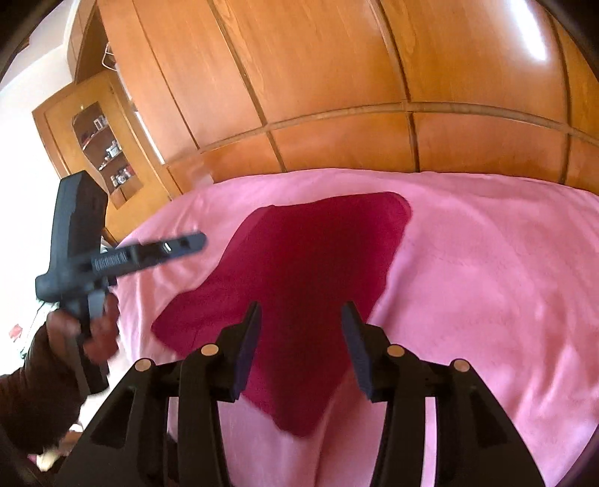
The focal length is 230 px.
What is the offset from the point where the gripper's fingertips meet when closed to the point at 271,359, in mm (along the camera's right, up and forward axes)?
(-28, -69, 70)

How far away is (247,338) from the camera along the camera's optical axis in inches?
3.53

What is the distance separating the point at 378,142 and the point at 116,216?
222.1cm

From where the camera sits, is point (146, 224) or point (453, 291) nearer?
point (453, 291)

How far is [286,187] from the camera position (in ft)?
1.614

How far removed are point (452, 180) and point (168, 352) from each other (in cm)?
51.5

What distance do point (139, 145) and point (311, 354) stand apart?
7.231 ft

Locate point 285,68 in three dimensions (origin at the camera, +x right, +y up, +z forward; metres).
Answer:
(-0.032, 0.413, 0.407)

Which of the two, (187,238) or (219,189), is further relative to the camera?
(219,189)

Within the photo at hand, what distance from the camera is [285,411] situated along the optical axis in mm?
163

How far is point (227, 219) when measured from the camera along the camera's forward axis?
0.481 metres

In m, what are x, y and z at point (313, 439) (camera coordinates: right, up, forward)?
(0.011, -0.156, 0.140)

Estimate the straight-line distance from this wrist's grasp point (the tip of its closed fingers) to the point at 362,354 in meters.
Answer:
0.055

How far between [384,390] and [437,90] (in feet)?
1.551

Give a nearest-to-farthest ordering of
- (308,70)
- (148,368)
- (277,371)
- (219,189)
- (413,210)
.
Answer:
(148,368) → (277,371) → (413,210) → (308,70) → (219,189)

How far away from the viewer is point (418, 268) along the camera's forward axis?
230 mm

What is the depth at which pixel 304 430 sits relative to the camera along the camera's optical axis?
14.7 centimetres

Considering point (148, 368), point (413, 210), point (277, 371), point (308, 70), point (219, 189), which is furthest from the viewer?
point (219, 189)

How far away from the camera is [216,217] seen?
514 mm

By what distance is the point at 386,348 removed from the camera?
7.7 cm

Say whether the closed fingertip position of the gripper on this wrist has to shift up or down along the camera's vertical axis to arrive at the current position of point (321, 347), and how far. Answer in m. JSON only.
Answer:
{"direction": "down", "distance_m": 0.054}

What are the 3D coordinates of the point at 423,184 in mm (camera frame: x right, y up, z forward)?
(209, 108, 336)

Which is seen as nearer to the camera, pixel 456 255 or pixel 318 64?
pixel 456 255

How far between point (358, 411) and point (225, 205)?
0.525 meters

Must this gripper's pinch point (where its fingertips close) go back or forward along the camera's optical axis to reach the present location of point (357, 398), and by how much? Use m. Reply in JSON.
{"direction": "forward", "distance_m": 0.029}

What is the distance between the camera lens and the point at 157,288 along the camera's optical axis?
37.4 centimetres

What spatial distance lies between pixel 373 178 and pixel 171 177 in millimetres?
943
